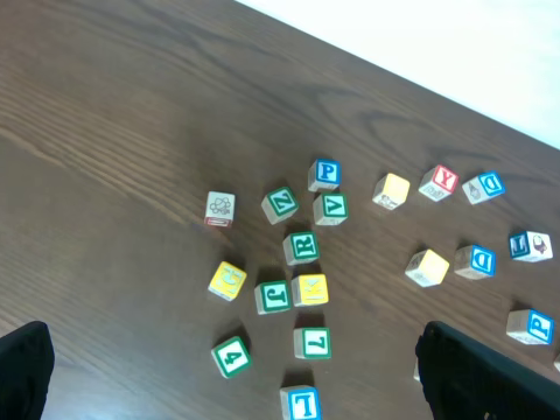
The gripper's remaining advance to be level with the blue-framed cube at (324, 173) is 36 cm.
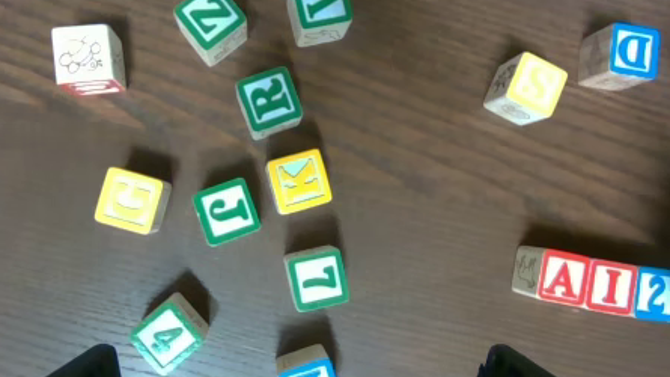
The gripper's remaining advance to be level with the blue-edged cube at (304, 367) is 13 cm.
